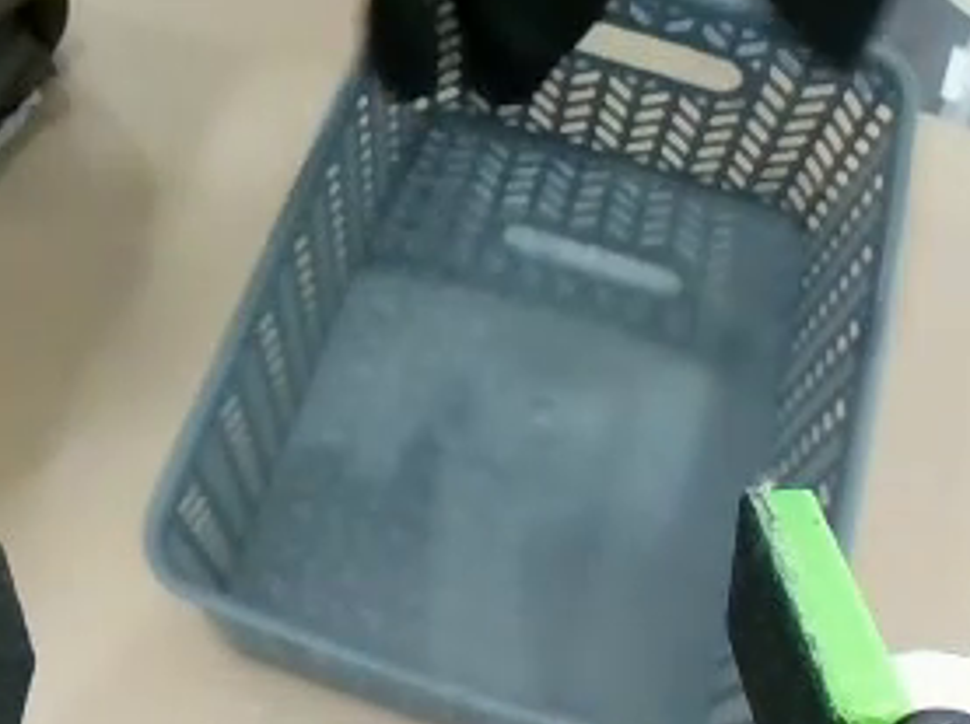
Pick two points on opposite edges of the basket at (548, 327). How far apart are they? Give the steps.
Actual span ≈ 22.3 cm
Edge pixels: (265, 258), (863, 457)
Span in pixels = √((863 - 265)² + (457 - 258)²) = 630 px
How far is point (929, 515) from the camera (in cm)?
53.4
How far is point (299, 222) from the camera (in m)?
0.465
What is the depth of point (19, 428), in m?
0.538
